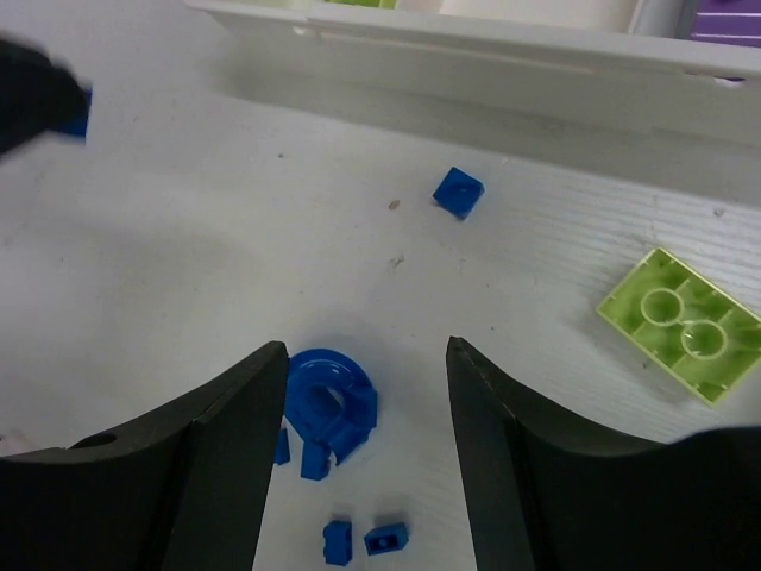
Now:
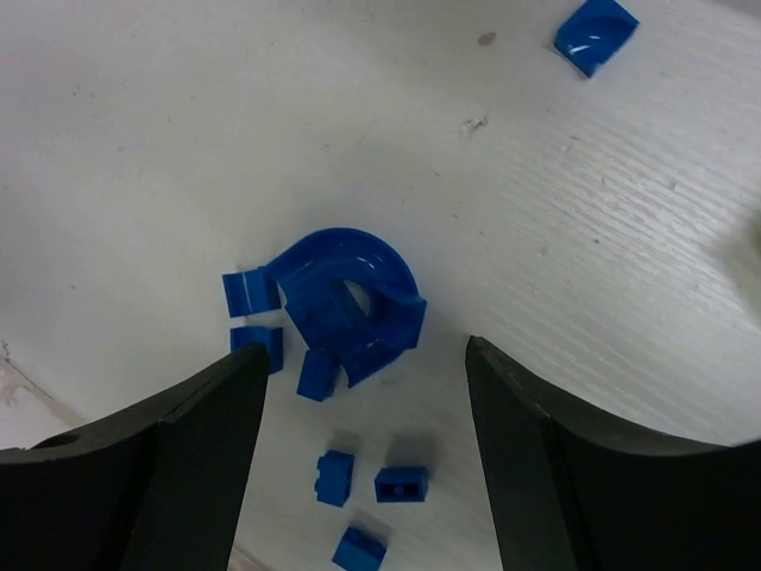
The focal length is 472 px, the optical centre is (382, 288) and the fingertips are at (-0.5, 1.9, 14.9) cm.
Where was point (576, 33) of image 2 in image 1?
[449, 193]
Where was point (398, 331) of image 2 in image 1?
[362, 417]
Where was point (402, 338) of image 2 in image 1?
[366, 421]
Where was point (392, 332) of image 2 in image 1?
[356, 418]
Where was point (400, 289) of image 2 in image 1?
[358, 386]
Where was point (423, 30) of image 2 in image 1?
[353, 205]
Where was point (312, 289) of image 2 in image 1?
[298, 395]
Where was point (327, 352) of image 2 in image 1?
[318, 441]
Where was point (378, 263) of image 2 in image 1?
[342, 370]
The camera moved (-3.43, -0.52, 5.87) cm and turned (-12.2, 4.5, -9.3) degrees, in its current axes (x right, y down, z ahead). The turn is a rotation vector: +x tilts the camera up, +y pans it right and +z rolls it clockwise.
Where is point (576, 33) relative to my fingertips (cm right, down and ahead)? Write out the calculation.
Same point in image 1: (449, 193)
Lens distortion: small
Corrected for the turn = (449, 193) rotated by (12.2, -4.5, 9.3) degrees = (438, 94)
Shift in x = 438 − 576 = -138 px
Pixels from centre = 438 − 382 = 56 px
Depth = (focal length × move right − pixels from centre × move ahead) ÷ shift = (472 × (-3.43) − 56 × 5.87) ÷ (-138) = (-1618.96 − 328.72) ÷ (-138) = -1947.68 ÷ (-138) = 14.1 cm
Right of the camera = (x − centre x) × depth ÷ focal length = (576 − 382) × 14.1 ÷ 472 = 5.8 cm
Down from the camera = (y − centre y) × depth ÷ focal length = (33 − 288) × 14.1 ÷ 472 = -7.6 cm
Offset = (right, down, depth) − fingertips = (5.8, -7.6, 14.1) − (-0.5, 1.9, 14.9) = (6.3, -9.5, -0.8) cm
Is that point where the fingertips would close? no
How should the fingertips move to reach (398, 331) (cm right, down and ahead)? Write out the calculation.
Same point in image 1: (362, 417)
Lens distortion: small
Corrected for the turn = (362, 417) rotated by (12.2, -4.5, 9.3) degrees = (314, 307)
Shift in x = 314 − 398 = -84 px
Pixels from centre = 314 − 382 = -68 px
Depth = (focal length × move right − pixels from centre × move ahead) ÷ shift = (472 × (-3.43) − (-68) × 5.87) ÷ (-84) = (-1618.96 − (-399.16)) ÷ (-84) = -1219.8 ÷ (-84) = 14.5 cm
Right of the camera = (x − centre x) × depth ÷ focal length = (398 − 382) × 14.5 ÷ 472 = 0.5 cm
Down from the camera = (y − centre y) × depth ÷ focal length = (331 − 288) × 14.5 ÷ 472 = 1.3 cm
Offset = (right, down, depth) − fingertips = (0.5, 1.3, 14.5) − (-0.5, 1.9, 14.9) = (1.0, -0.6, -0.4) cm
Is that point where the fingertips would close? yes
